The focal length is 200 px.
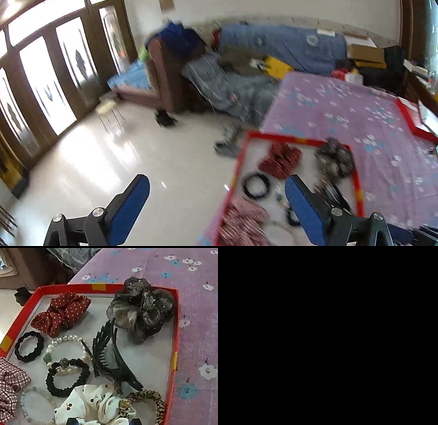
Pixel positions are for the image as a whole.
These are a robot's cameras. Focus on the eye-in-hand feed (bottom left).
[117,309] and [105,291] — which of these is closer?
[117,309]

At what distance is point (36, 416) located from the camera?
0.770 feet

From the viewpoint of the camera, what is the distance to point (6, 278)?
77.56 inches

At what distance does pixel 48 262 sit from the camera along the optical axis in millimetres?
1752

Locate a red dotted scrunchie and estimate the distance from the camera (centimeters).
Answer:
(62, 315), 30.3 centimeters

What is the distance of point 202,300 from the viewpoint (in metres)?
0.32

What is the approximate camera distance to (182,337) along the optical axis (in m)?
0.28

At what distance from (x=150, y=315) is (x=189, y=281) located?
16.0 centimetres

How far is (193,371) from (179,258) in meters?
0.29

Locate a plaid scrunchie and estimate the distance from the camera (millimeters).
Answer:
(2, 388), 241 millimeters

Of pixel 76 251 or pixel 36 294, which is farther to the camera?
pixel 76 251

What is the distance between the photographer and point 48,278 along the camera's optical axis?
74.86 inches

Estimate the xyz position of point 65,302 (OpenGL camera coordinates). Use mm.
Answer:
(-73, 60, -329)

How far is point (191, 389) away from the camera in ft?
0.74

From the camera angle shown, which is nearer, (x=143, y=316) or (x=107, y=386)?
(x=107, y=386)

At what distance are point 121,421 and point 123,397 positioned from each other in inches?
1.98

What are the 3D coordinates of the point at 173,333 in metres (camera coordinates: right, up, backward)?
(0.093, 0.007, -0.282)

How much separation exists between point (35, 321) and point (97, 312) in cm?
10.5

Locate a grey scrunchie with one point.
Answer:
(142, 312)

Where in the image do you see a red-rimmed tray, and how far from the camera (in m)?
(174,330), 0.276 m

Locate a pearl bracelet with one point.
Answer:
(68, 343)

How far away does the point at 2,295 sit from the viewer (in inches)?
86.09

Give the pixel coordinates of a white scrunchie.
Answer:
[99, 417]
